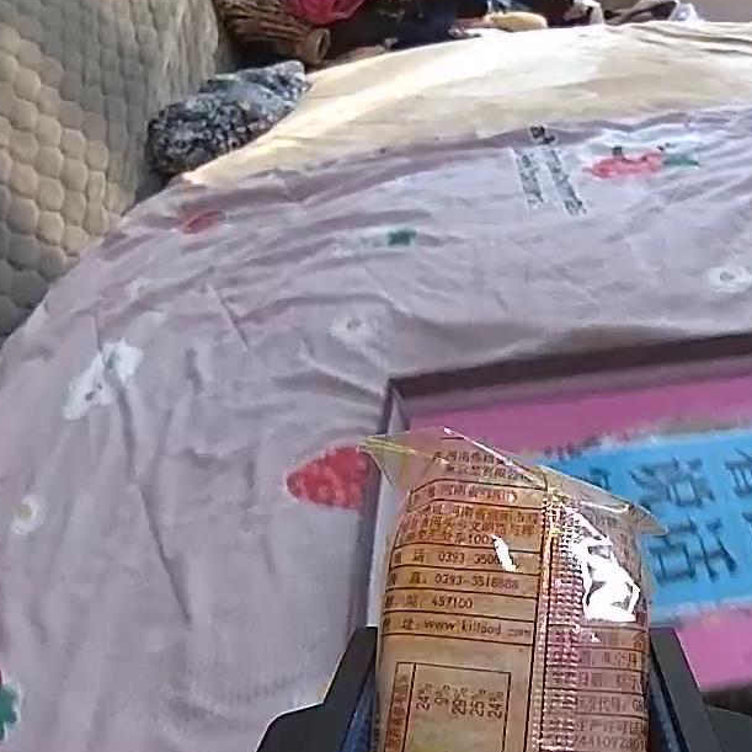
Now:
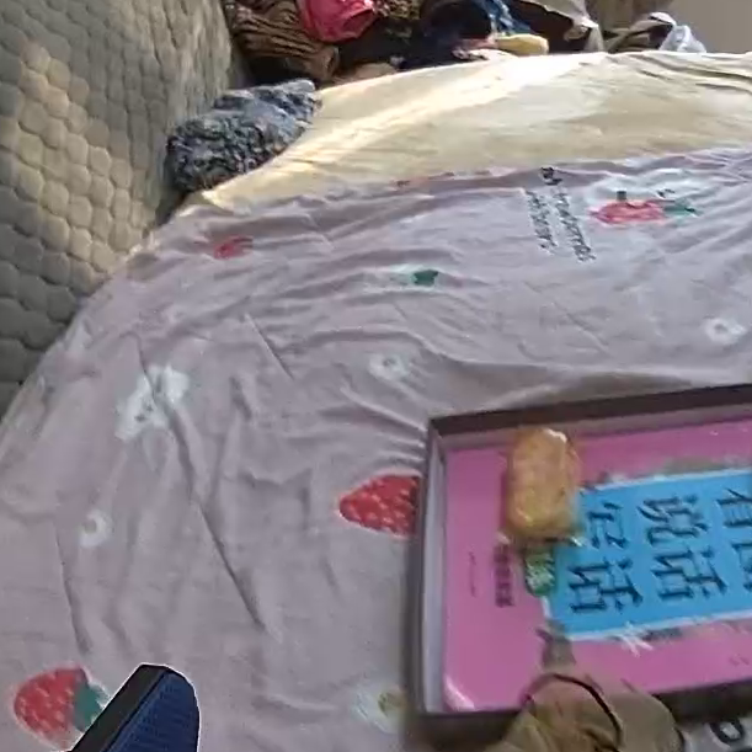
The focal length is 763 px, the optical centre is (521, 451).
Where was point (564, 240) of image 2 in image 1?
[553, 195]
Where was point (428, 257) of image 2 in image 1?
[405, 218]
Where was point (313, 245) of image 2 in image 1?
[286, 214]
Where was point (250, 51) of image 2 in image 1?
[239, 35]
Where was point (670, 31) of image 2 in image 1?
[673, 9]
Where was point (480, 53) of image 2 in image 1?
[476, 31]
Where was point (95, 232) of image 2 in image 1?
[68, 215]
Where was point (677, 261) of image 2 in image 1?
[677, 210]
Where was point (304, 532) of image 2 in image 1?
[246, 511]
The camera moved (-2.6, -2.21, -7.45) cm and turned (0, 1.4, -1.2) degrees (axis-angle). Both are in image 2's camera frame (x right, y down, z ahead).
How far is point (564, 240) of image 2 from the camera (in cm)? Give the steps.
In image 1: (553, 195)
Lens distortion: too large to triangulate
Estimated depth ≈ 75.2 cm
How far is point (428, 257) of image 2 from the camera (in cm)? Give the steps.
In image 1: (405, 218)
Lens distortion: too large to triangulate
Estimated depth ≈ 74.9 cm
